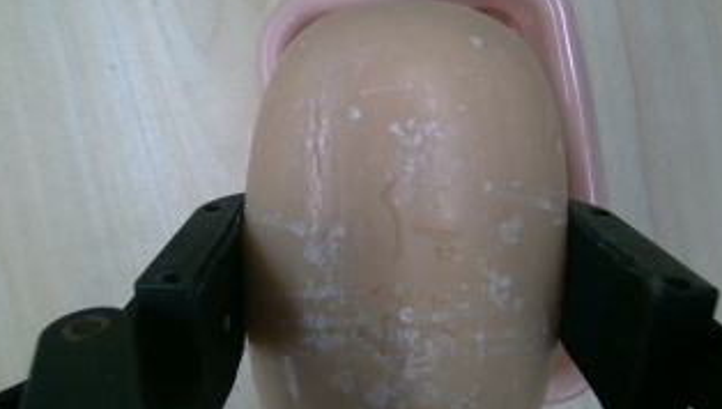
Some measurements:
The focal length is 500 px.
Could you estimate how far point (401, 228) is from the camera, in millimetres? Roughly 66 millimetres.
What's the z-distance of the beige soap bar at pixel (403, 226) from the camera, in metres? Estimated at 0.066 metres.
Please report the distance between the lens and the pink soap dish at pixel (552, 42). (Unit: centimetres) Maybe 12.6 centimetres.
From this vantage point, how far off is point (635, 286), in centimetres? 6.9 centimetres, roughly.
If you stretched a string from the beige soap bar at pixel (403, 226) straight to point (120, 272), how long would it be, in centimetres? About 13.6 centimetres apart.
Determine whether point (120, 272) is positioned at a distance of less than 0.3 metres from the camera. yes
